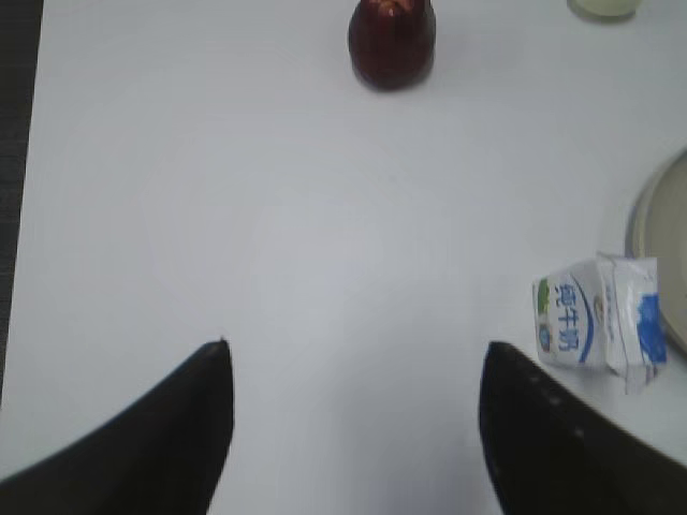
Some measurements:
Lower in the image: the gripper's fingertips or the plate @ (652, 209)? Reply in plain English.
The gripper's fingertips are lower in the image.
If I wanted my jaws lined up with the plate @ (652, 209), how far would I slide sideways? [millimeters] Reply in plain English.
For the plate @ (652, 209): 209 millimetres right.
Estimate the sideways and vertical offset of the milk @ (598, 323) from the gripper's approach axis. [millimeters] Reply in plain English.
Move 123 millimetres right and 58 millimetres down.
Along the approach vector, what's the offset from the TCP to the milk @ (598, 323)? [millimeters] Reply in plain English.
135 millimetres ahead.
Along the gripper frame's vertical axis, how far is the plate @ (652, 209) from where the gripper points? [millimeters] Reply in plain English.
Move 36 millimetres down.
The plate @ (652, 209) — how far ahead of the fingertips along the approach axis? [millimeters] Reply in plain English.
Close to 255 millimetres.
